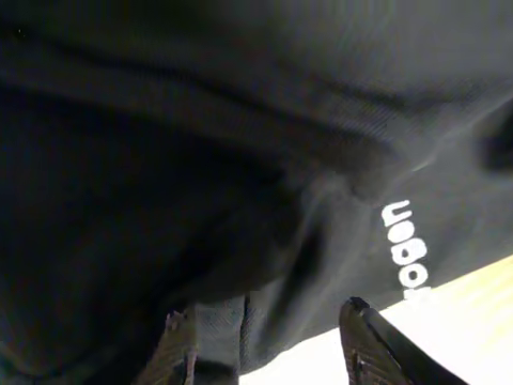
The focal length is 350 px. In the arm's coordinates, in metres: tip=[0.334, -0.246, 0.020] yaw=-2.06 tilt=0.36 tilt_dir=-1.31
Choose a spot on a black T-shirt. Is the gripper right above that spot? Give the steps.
Black T-shirt: at (244, 156)
Going straight down, the gripper lands at: (252, 285)
Offset right in the picture ~ -0.001 m
Offset up in the picture ~ 0.041 m
Picture right, in the arm's axes = (cos(yaw), sin(yaw)) = (cos(-2.06), sin(-2.06)) = (-0.470, -0.883)
Picture up, in the arm's axes = (-sin(yaw), cos(yaw)) = (0.883, -0.470)
Move = offset right * picture right + offset up * picture up = -0.001 * (-0.470, -0.883) + 0.041 * (0.883, -0.470) = (0.037, -0.018) m
New position = tip + move = (0.334, -0.246) + (0.037, -0.018) = (0.371, -0.264) m
Length of the move = sqrt(0.037**2 + (-0.018)**2) = 0.041 m
Lined up (within 0.02 m)? 0.041 >= 0.02, so no
